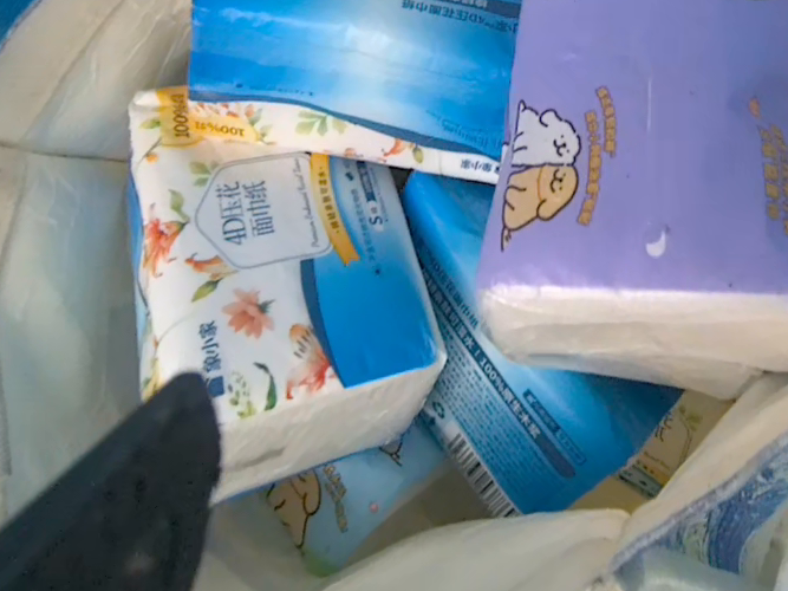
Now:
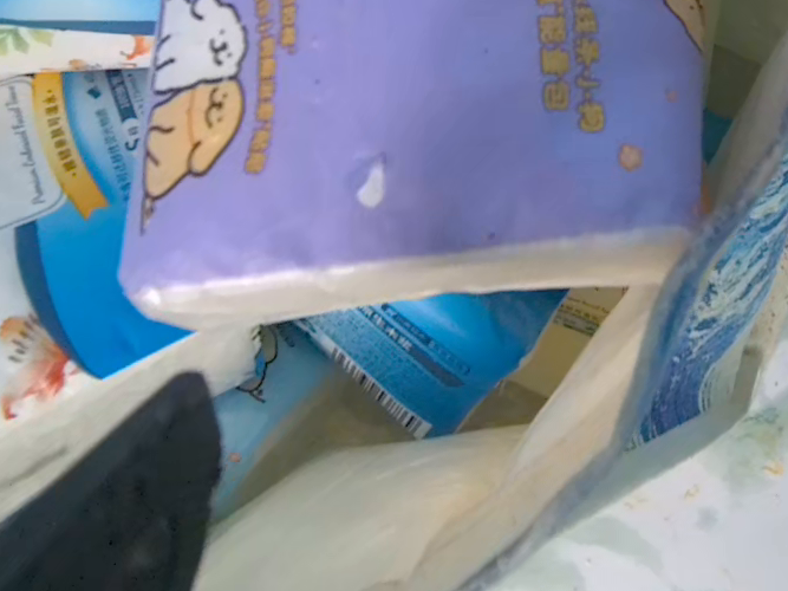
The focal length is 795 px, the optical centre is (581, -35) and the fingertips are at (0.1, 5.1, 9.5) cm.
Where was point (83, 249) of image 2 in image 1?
[344, 287]
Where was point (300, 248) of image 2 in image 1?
[608, 275]
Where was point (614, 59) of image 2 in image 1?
out of view
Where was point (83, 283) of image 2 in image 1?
[343, 311]
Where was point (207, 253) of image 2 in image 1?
[548, 268]
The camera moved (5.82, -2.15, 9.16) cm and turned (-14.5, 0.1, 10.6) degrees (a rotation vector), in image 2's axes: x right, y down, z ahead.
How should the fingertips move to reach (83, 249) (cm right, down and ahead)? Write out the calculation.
In image 1: (344, 287)
Lens distortion: small
Without the rotation = (344, 287) rotated by (14.5, -0.1, -10.6) degrees = (400, 106)
Disparity in x = 400 - 83 = 317 px
Pixels from centre = 400 - 581 = -181 px
Depth = (focal length * move right - pixels from centre * move ahead) / disparity = (795 * 5.82 - (-181) * 9.16) / 317 = (4626.9 - (-1657.96)) / 317 = 6284.86 / 317 = 19.8 cm
Right of the camera ≈ -12.5 cm
Down from the camera ≈ 6.7 cm
Offset = (right, down, depth) - fingertips = (-12.5, 6.7, 19.8) - (0.1, 5.1, 9.5) = (-12.6, 1.6, 10.3) cm
Between the fingers? no
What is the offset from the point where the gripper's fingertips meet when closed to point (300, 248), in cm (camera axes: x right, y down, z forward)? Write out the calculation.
In image 1: (608, 275)
Lens distortion: small
Without the rotation = (608, 275) rotated by (14.5, -0.1, -10.6) degrees = (640, 52)
Disparity in x = 640 - 300 = 340 px
Pixels from centre = 640 - 581 = 59 px
Depth = (focal length * move right - pixels from centre * move ahead) / disparity = (795 * 5.82 - 59 * 9.16) / 340 = (4626.9 - 540.44) / 340 = 4086.46 / 340 = 12.0 cm
Right of the camera ≈ -4.3 cm
Down from the camera ≈ 4.0 cm
Offset = (right, down, depth) - fingertips = (-4.3, 4.0, 12.0) - (0.1, 5.1, 9.5) = (-4.4, -1.1, 2.5) cm
Between the fingers? no
